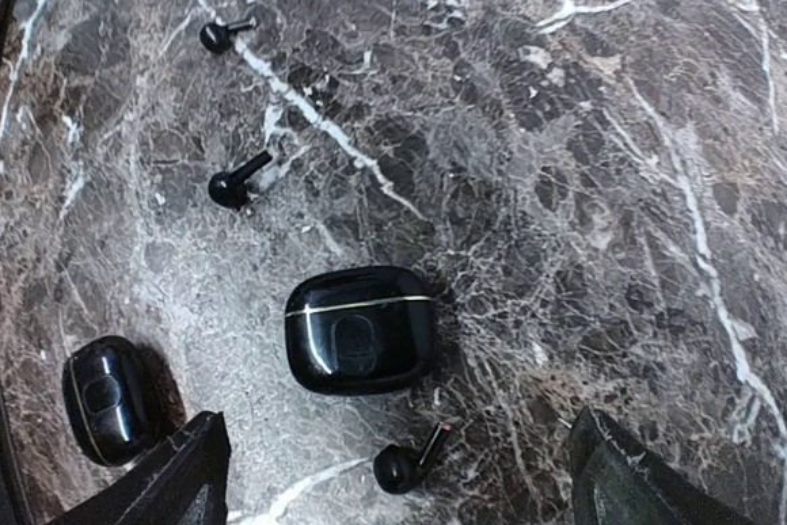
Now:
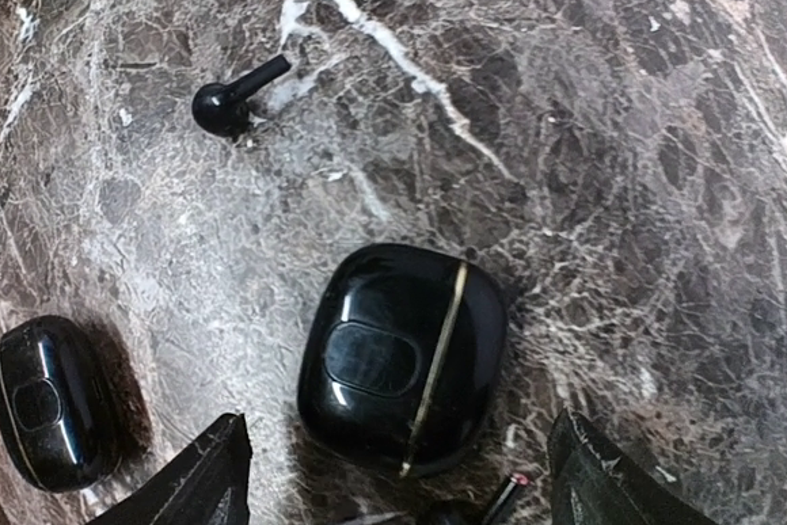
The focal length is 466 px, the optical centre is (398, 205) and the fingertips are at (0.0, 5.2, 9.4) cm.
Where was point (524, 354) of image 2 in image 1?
[440, 337]
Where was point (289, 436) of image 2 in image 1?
[282, 407]
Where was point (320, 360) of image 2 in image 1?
[300, 350]
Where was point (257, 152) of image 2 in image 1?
[253, 217]
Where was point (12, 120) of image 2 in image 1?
[69, 203]
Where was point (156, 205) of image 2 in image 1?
[187, 257]
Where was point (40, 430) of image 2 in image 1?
[103, 413]
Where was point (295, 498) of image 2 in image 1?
[288, 454]
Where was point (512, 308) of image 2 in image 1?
[429, 306]
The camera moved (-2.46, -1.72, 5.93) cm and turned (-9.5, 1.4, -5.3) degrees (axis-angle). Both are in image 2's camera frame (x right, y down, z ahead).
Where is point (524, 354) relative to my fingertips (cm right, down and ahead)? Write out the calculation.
Same point in image 1: (440, 337)
Lens distortion: small
With the camera's turn undone = (440, 337) rotated by (9.5, -1.4, 5.3) degrees = (419, 259)
Shift in x = 419 − 524 = -105 px
Pixels from centre = 419 − 398 = 21 px
Depth = (focal length × move right − pixels from centre × move ahead) ÷ shift = (466 × (-2.46) − 21 × 5.93) ÷ (-105) = (-1146.36 − 124.53) ÷ (-105) = -1270.89 ÷ (-105) = 12.1 cm
Right of the camera ≈ 3.5 cm
Down from the camera ≈ 4.1 cm
Offset = (right, down, depth) − fingertips = (3.5, 4.1, 12.1) − (0.0, 5.2, 9.4) = (3.5, -1.1, 2.7) cm
Would the fingertips close on that exact spot? no
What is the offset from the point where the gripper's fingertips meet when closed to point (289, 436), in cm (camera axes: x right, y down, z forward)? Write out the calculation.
Same point in image 1: (282, 407)
Lens distortion: significant, but it mostly cancels in the depth
With the camera's turn undone = (282, 407) rotated by (9.5, -1.4, 5.3) degrees = (262, 310)
Shift in y = 310 − 436 = -126 px
Pixels from centre = 310 − 205 = 105 px
Depth = (focal length × move down − pixels from centre × move ahead) ÷ shift = (466 × (-1.72) − 105 × 5.93) ÷ (-126) = (-801.52 − 622.65) ÷ (-126) = -1424.17 ÷ (-126) = 11.3 cm
Right of the camera ≈ -2.9 cm
Down from the camera ≈ 6.2 cm
Offset = (right, down, depth) − fingertips = (-2.9, 6.2, 11.3) − (0.0, 5.2, 9.4) = (-2.9, 1.0, 1.9) cm
Would the fingertips close on that exact spot? maybe
